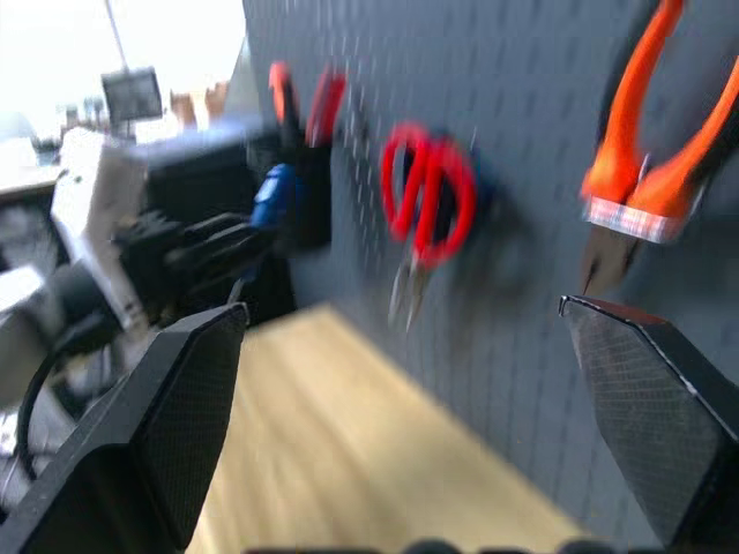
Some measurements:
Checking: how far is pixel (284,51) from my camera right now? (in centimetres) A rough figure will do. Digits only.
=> 52
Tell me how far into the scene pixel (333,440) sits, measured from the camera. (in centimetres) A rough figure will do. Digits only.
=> 46
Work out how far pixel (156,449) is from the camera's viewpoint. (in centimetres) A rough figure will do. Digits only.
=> 6
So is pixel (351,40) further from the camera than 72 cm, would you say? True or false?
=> false
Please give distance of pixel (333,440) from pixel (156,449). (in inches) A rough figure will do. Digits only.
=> 17
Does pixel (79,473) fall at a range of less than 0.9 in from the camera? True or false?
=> false
